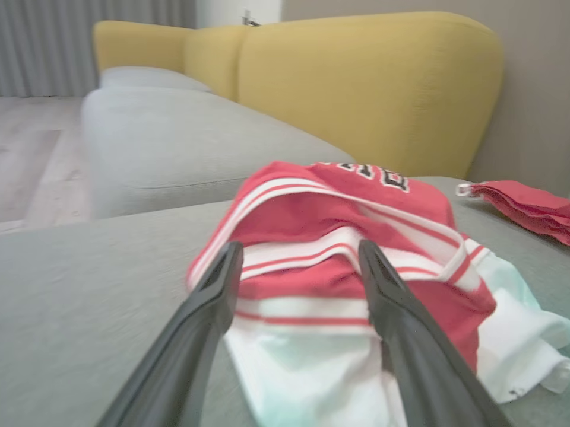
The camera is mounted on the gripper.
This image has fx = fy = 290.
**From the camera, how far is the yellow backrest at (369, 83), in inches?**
28.7 in.

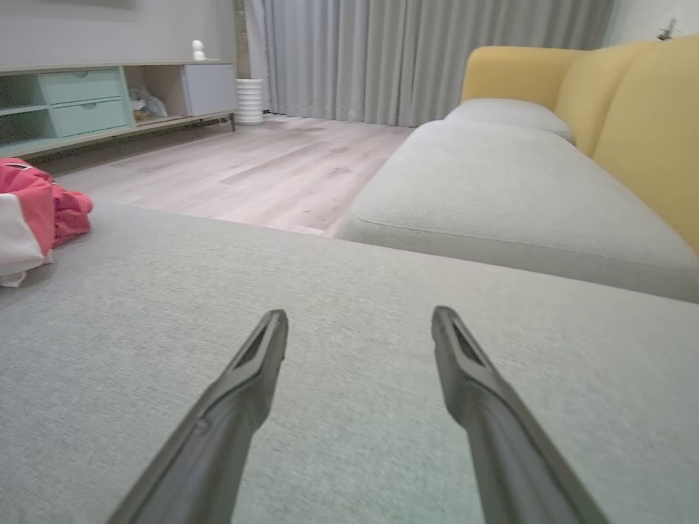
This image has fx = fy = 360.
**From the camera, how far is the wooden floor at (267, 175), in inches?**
76.5 in.

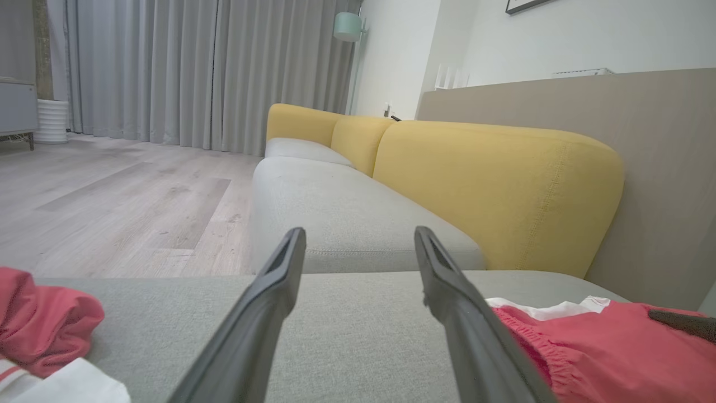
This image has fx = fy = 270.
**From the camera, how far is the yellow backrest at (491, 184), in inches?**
31.8 in.

